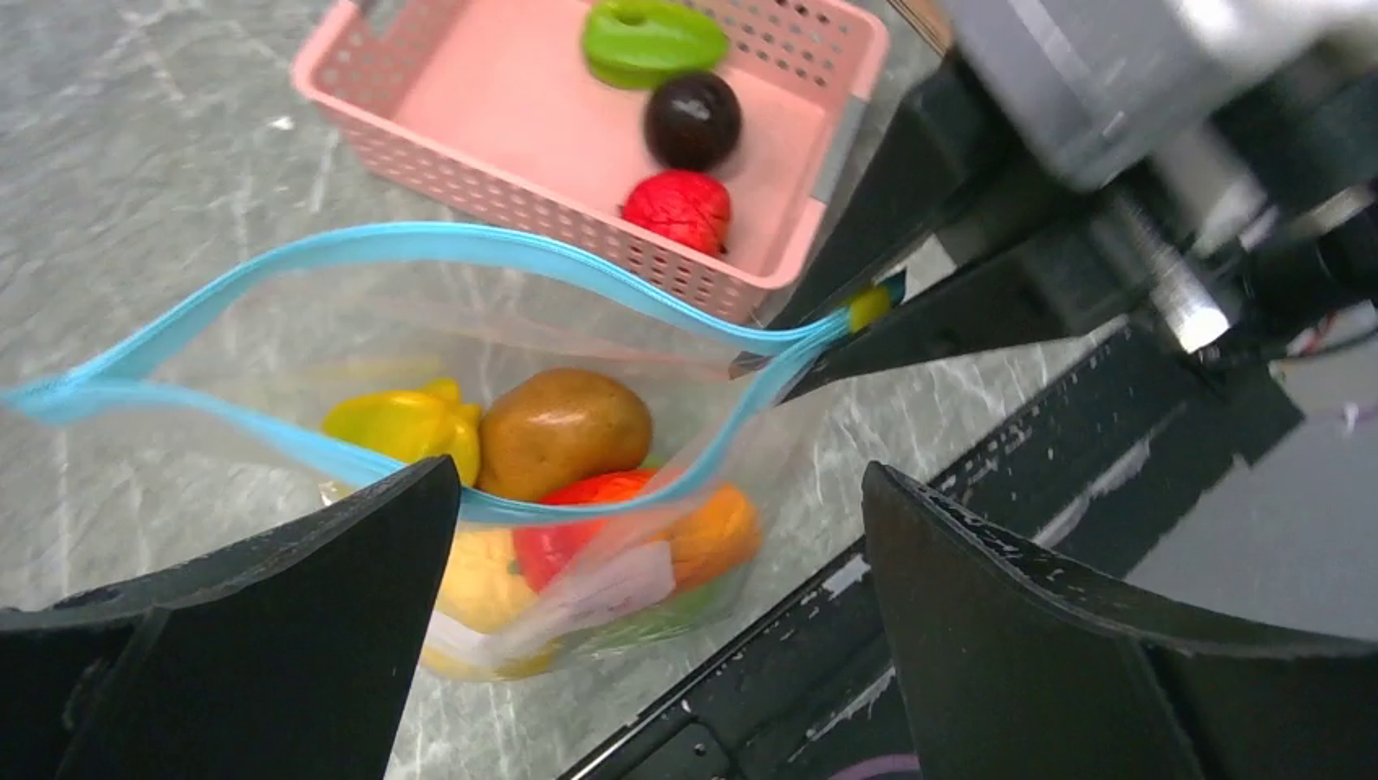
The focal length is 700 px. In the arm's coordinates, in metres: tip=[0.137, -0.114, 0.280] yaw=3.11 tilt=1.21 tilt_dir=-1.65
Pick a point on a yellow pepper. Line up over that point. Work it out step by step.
Yellow pepper: pixel (408, 423)
Spot straight below the gripper: (627, 535)
Offset right in the picture ≈ -0.087 m
Offset up in the picture ≈ 0.044 m
Picture right, in the arm's axes = (cos(yaw), sin(yaw)) = (cos(3.11), sin(3.11)) = (-1.000, 0.032)
Picture up, in the arm's axes = (-sin(yaw), cos(yaw)) = (-0.032, -1.000)
Move = offset right × picture right + offset up × picture up = -0.087 × (-1.000, 0.032) + 0.044 × (-0.032, -1.000) = (0.086, -0.047) m
Goal = tip + move = (0.137, -0.114) + (0.086, -0.047) = (0.223, -0.161) m
Length of the move = √(0.086² + (-0.047)²) = 0.098 m
Lined up before the move (within 0.02 m)? 0.098 ≥ 0.02, so no
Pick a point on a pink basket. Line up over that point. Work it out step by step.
Pink basket: pixel (472, 109)
Spot straight below the gripper: (627, 535)
Offset right in the picture ≈ -0.109 m
Offset up in the picture ≈ 0.300 m
Picture right, in the arm's axes = (cos(yaw), sin(yaw)) = (cos(3.11), sin(3.11)) = (-1.000, 0.032)
Picture up, in the arm's axes = (-sin(yaw), cos(yaw)) = (-0.032, -1.000)
Move = offset right × picture right + offset up × picture up = -0.109 × (-1.000, 0.032) + 0.300 × (-0.032, -1.000) = (0.099, -0.303) m
Goal = tip + move = (0.137, -0.114) + (0.099, -0.303) = (0.236, -0.417) m
Length of the move = √(0.099² + (-0.303)²) = 0.319 m
Lined up before the move (within 0.02 m)? 0.319 ≥ 0.02, so no
